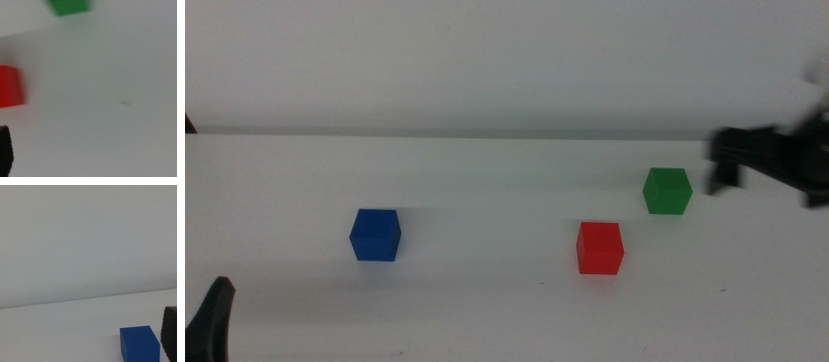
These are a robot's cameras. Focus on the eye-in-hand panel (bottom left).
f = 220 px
side offset the blue cube at <139, 342>	Right 4 inches
end effector to the blue cube at <139, 342> axial	7 inches
